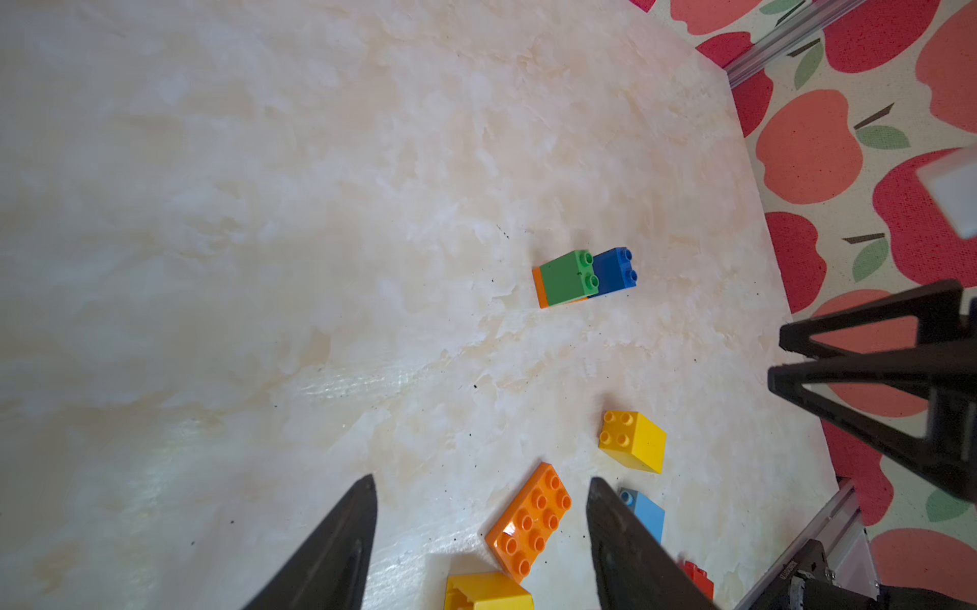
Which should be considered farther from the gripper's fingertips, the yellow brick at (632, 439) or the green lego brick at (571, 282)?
The yellow brick.

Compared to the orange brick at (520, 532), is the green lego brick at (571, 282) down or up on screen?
Up.

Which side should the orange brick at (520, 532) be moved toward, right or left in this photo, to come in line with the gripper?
Left.

